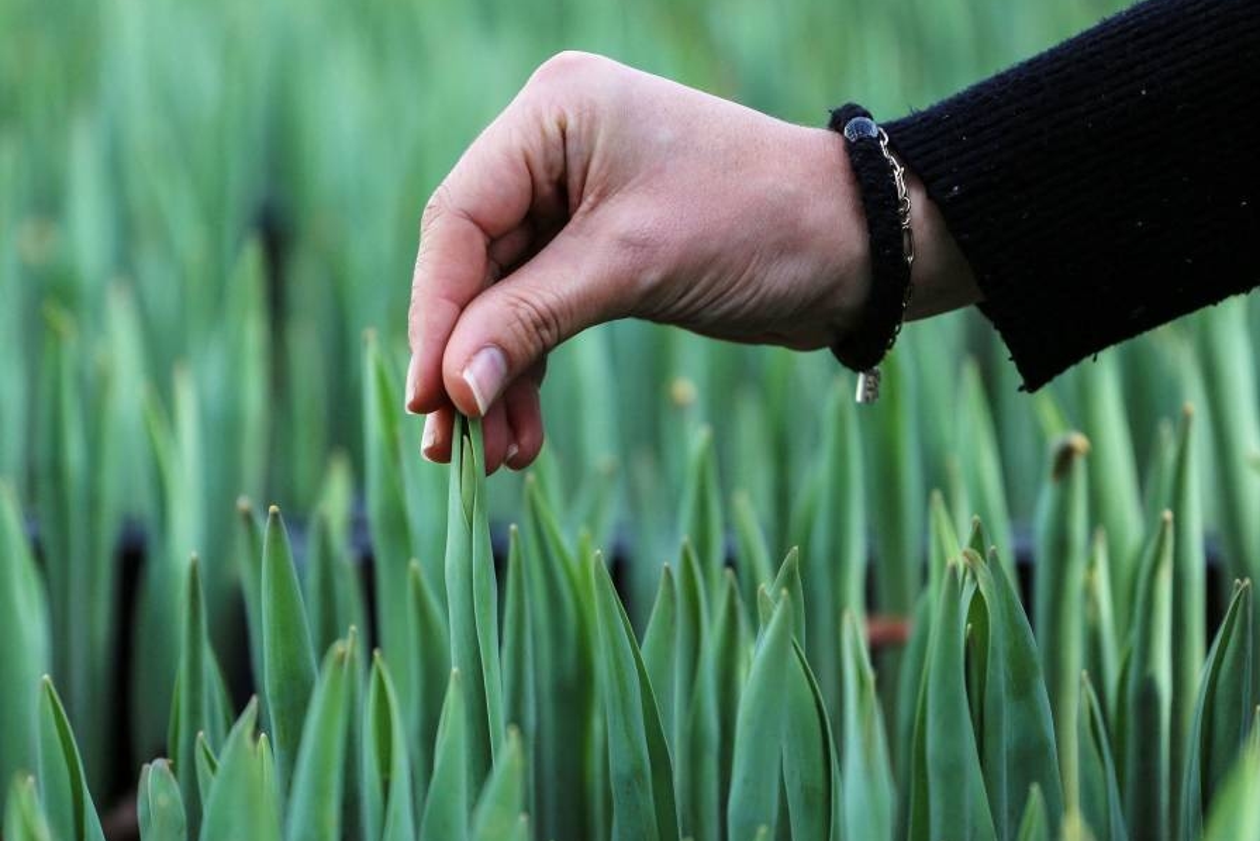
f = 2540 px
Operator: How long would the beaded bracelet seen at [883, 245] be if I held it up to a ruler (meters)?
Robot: My estimate is 0.080 metres.
